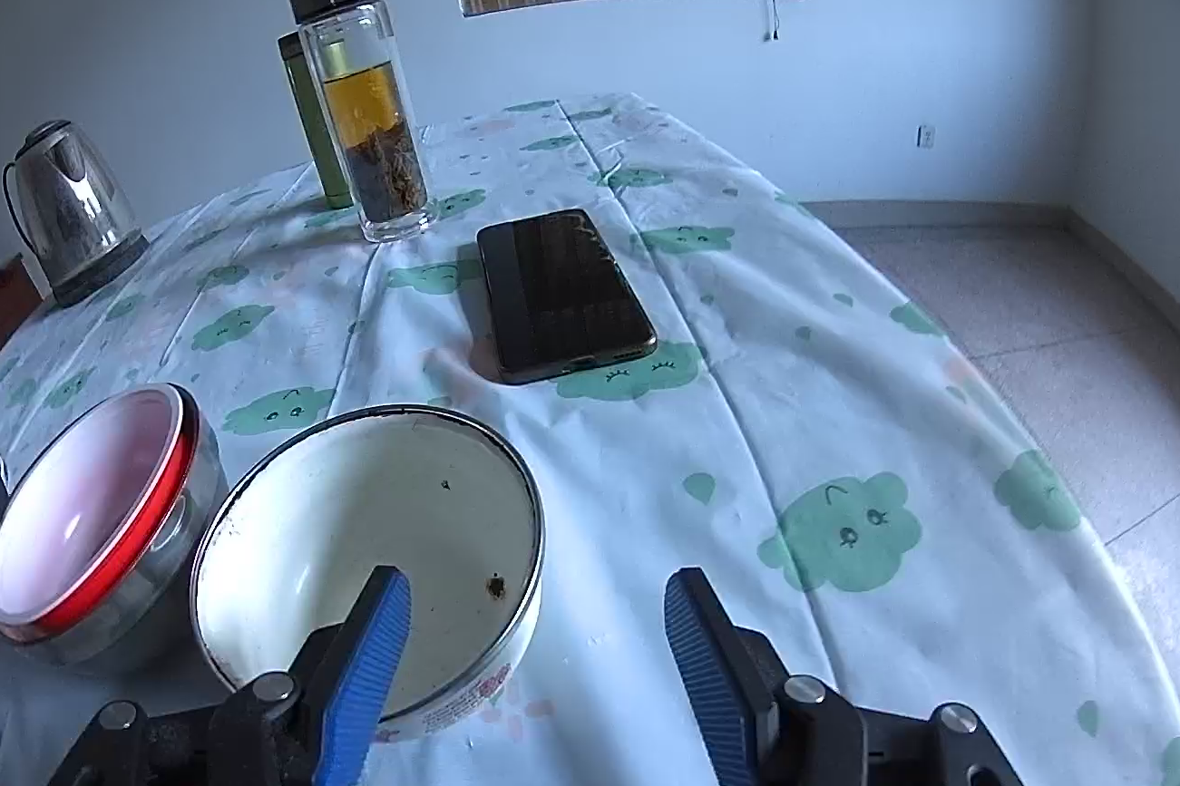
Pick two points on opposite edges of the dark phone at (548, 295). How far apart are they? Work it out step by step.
Actual size ≈ 7.2 cm
Edges: (490, 308), (623, 279)
Apparent size = √((623 - 490)² + (308 - 279)²) = 136 px
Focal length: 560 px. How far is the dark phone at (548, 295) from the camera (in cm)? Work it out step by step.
Distance = focal length × actual size / apparent size = 560 × 7.2 / 136 = 29.6 cm
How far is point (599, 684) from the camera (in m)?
0.151
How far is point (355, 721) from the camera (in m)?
0.077
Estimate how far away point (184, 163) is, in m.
1.529
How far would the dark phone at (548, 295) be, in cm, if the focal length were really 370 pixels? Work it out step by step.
Distance = focal length × actual size / apparent size = 370 × 7.2 / 136 = 19.6 cm
